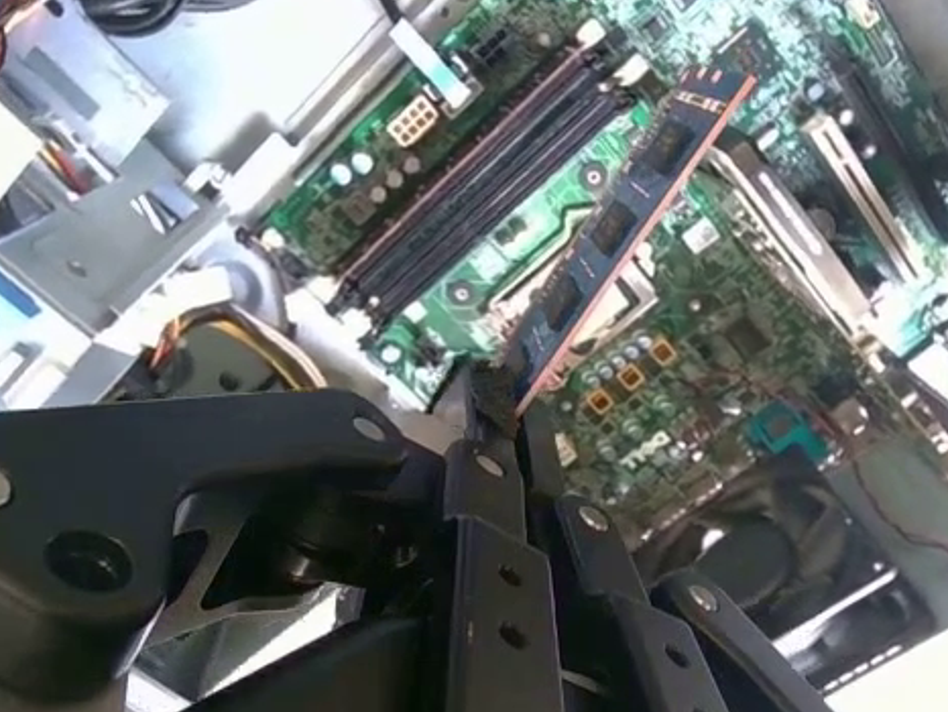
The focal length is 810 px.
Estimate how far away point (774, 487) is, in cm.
33.5
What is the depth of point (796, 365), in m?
0.381
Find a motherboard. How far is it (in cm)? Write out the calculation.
Pixel: (446, 204)
Edge pixels: (467, 17), (878, 434)
Apparent span = sqrt((878 - 467)**2 + (434 - 17)**2) = 585 px
Real span ~ 25.0 cm
Depth = focal length * real span / apparent span = 810 * 25.0 / 585 = 34.6 cm
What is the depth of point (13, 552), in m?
0.065
